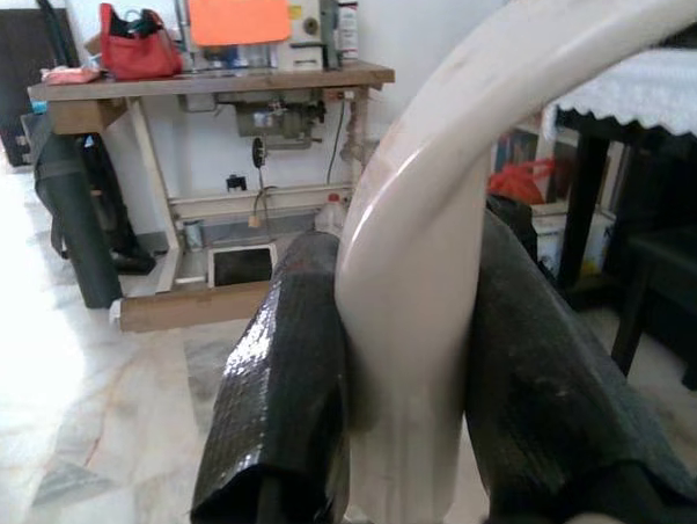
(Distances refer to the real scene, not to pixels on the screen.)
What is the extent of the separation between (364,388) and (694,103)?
104.6cm

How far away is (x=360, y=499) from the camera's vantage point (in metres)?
0.087

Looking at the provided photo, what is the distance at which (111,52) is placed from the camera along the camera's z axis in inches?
47.95

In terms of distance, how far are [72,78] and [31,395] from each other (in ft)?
2.672

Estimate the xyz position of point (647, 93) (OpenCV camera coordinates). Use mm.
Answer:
(597, -336, 936)

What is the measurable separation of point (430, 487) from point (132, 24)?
144.0cm

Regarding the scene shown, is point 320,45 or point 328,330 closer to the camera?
point 328,330

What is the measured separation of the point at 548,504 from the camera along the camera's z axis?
0.290ft

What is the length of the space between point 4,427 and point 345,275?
134.7 cm

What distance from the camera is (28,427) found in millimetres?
1078

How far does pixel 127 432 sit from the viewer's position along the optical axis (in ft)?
3.463

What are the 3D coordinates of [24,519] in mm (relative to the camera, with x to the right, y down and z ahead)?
(-614, 489, 890)

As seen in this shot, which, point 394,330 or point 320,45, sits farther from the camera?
point 320,45

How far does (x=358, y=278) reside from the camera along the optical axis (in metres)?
0.062

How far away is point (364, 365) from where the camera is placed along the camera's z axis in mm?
70

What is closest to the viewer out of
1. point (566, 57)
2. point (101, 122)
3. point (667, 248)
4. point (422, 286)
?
point (422, 286)

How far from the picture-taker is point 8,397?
1.165m

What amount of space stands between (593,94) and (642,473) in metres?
1.165

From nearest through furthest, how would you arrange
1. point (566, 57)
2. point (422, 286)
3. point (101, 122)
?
1. point (422, 286)
2. point (566, 57)
3. point (101, 122)

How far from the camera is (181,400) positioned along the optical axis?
114.1 cm

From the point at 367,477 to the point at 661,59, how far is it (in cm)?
113.6

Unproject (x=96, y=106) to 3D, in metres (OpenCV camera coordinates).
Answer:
(-0.655, -0.405, 1.202)

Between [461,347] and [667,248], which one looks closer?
[461,347]
